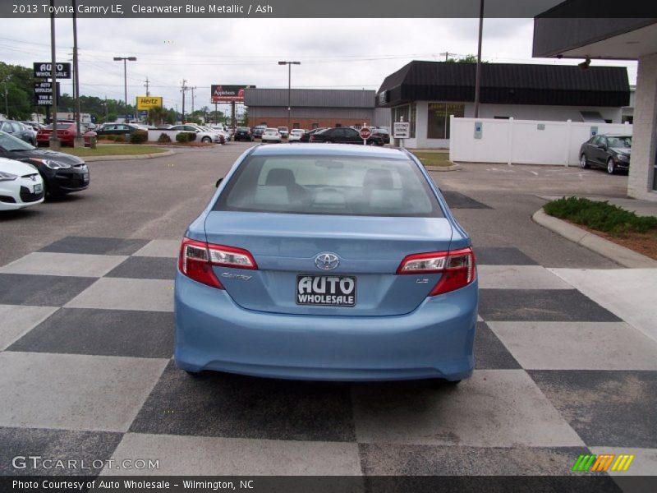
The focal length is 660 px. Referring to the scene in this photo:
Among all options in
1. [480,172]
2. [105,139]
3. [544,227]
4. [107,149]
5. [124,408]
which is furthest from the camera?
[105,139]

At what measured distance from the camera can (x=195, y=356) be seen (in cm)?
383

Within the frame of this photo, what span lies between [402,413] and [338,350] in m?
0.92

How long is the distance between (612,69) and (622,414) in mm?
42481

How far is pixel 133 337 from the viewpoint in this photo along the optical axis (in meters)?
5.53

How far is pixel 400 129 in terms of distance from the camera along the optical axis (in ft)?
87.4

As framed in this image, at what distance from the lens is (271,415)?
4.18 m

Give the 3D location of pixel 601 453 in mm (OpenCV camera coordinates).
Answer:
(1584, 1203, 3805)

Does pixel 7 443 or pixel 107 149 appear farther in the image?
pixel 107 149

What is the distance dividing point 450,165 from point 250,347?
74.6 feet

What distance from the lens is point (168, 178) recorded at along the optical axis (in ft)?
60.1

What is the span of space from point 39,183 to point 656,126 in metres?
13.2

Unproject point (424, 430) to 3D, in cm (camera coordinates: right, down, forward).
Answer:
(59, 113, 404)

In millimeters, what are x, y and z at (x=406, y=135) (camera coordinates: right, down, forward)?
(3182, -4481, 26609)

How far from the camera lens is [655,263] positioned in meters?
8.25

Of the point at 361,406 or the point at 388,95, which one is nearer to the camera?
the point at 361,406

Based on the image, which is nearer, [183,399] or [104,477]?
[104,477]

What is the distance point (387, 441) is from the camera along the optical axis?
389 cm

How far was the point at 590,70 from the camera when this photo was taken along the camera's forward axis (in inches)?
1622

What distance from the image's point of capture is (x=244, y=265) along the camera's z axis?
3.74 m

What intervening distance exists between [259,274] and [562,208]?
928cm

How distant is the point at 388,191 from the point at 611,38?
1013 centimetres

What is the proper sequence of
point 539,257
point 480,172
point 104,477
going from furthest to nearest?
point 480,172
point 539,257
point 104,477
